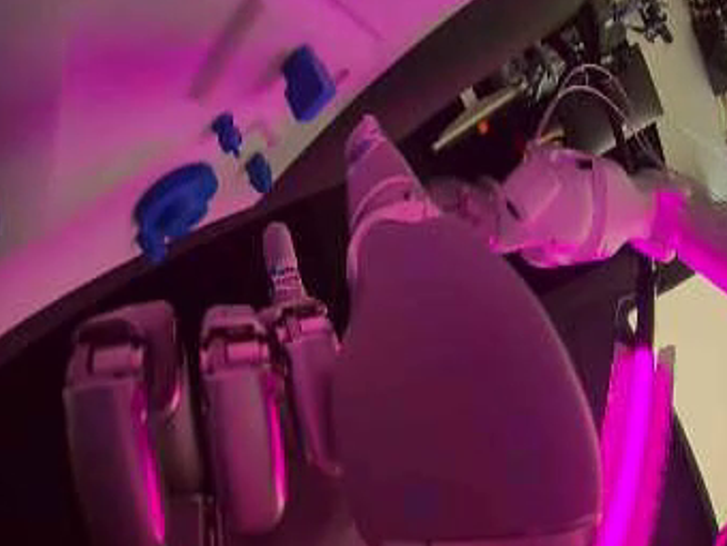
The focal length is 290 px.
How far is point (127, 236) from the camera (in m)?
0.169
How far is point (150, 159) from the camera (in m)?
0.124
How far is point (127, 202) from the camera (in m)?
0.137
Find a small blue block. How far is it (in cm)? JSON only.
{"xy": [306, 84], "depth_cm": 12.5}
